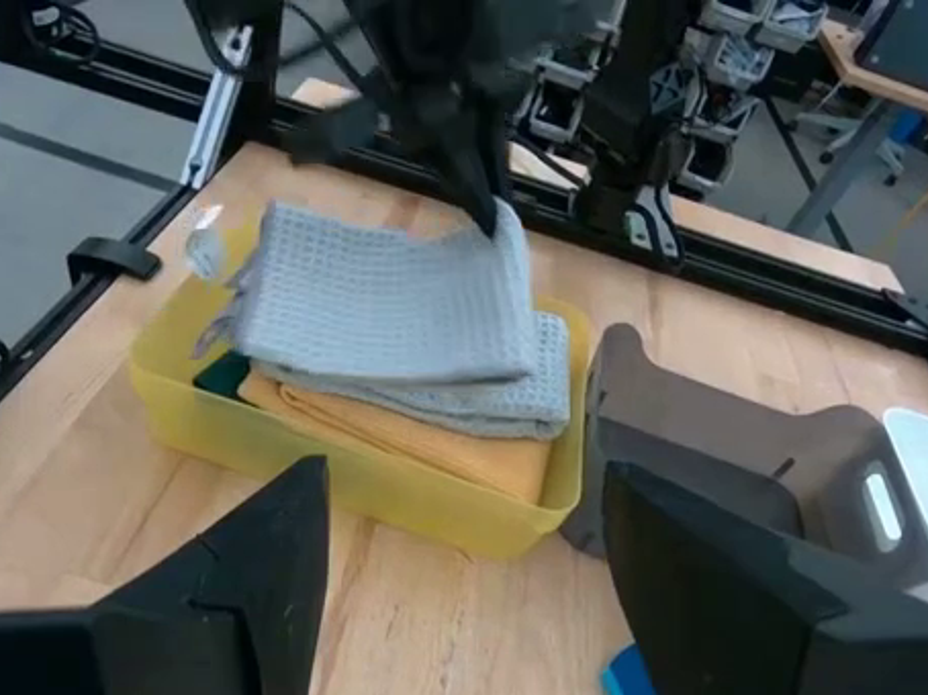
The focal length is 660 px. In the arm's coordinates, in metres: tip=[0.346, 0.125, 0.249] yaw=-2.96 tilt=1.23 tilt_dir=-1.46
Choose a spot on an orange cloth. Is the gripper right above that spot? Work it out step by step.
Orange cloth: pixel (364, 426)
Where the gripper would land: below the image
Error right in the image: about -0.002 m
Error up in the image: about 0.197 m
Image right, in the arm's axes = (cos(yaw), sin(yaw)) = (cos(-2.96), sin(-2.96)) = (-0.984, -0.181)
Image up, in the arm's axes = (-sin(yaw), cos(yaw)) = (0.181, -0.984)
Move = error right * image right + error up * image up = -0.002 * (-0.984, -0.181) + 0.197 * (0.181, -0.984) = (0.038, -0.193) m
New position = tip + move = (0.346, 0.125) + (0.038, -0.193) = (0.384, -0.068) m
Length of the move = sqrt(0.038^2 + (-0.193)^2) = 0.197 m
Lined up (within 0.02 m)? 0.197 >= 0.02, so no
